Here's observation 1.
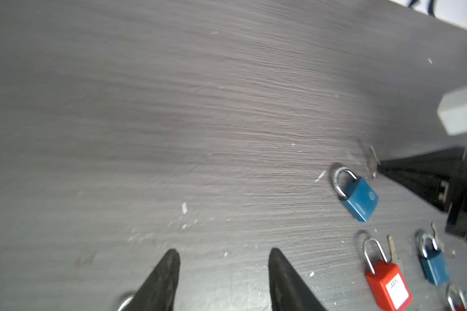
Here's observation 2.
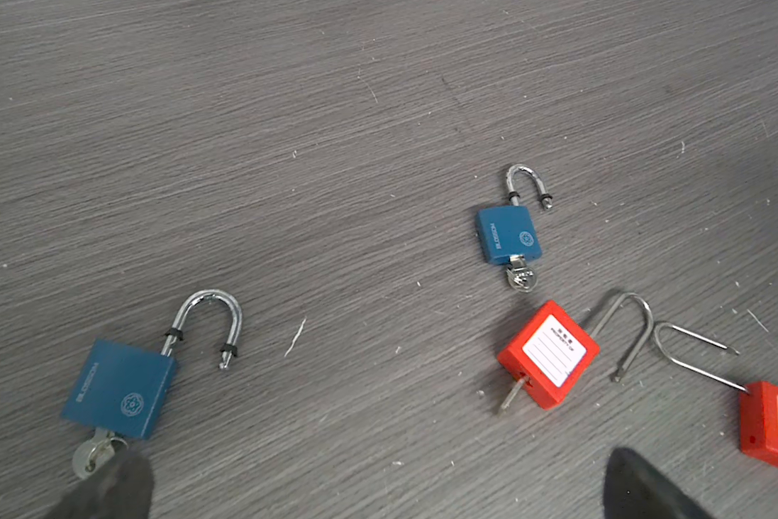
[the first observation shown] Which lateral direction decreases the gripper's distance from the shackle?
right
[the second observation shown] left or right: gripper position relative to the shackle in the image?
right
